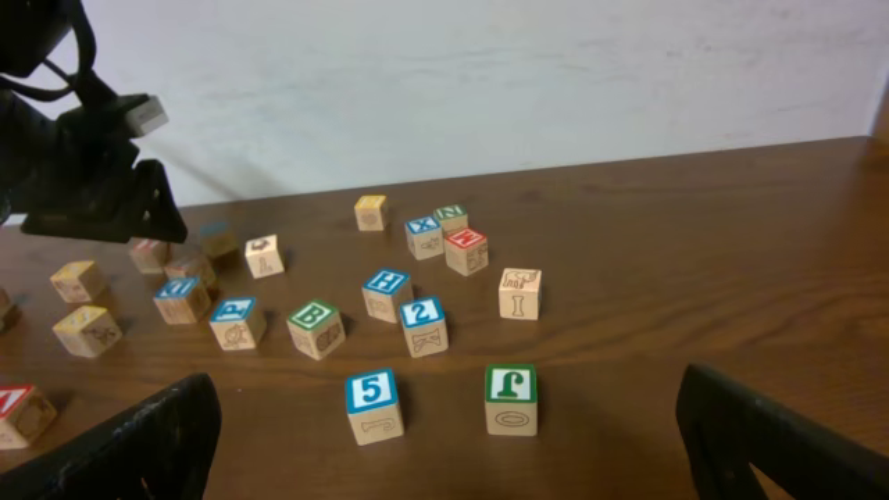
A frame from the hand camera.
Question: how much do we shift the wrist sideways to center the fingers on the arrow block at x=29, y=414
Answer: Left: 282 millimetres.

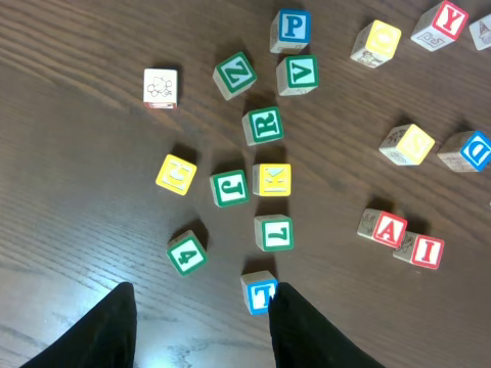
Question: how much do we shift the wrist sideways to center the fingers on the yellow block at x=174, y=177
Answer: Left: 24 millimetres.

